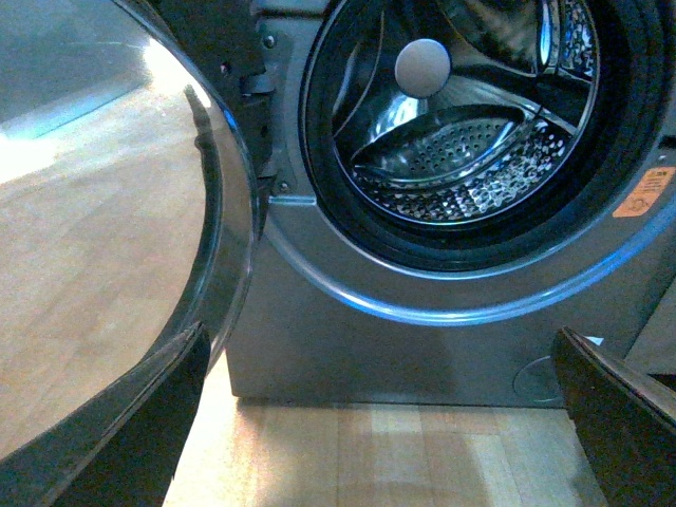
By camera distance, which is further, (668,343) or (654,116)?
(668,343)

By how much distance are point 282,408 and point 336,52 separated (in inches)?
20.47

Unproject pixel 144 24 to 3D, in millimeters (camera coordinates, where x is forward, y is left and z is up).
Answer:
(219, 101, 123)

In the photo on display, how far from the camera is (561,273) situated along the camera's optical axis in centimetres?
53.6

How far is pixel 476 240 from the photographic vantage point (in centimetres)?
57.7

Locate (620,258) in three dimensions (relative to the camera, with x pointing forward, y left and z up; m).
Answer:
(0.507, -0.344, 0.002)

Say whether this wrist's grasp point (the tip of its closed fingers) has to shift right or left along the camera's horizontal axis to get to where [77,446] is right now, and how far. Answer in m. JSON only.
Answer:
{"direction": "left", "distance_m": 0.049}

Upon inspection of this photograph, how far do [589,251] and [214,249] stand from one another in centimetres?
44.4

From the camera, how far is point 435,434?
0.651m

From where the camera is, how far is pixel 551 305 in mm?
550

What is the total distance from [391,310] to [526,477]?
32.0 cm

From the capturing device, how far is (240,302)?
44.3 cm

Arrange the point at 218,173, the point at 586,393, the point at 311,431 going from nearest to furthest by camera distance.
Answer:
the point at 586,393
the point at 218,173
the point at 311,431

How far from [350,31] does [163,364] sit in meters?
0.409

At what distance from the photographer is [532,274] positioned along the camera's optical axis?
536 mm

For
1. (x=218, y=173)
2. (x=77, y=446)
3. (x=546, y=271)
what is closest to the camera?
(x=77, y=446)

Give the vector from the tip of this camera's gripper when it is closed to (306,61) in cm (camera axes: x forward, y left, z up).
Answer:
(29.2, 3.9, 20.4)

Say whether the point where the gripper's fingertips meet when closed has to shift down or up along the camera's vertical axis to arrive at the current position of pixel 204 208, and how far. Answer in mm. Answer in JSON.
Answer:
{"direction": "up", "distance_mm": 63}

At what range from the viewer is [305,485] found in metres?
0.584

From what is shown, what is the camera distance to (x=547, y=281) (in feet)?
1.782

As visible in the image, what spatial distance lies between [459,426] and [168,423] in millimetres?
666

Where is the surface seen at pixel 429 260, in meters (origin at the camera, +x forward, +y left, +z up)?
(0.563, -0.123, -0.001)

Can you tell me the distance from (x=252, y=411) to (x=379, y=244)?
340mm

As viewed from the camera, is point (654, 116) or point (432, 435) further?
point (432, 435)

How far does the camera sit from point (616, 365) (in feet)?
0.263

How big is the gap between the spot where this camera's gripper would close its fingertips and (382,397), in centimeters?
61.7
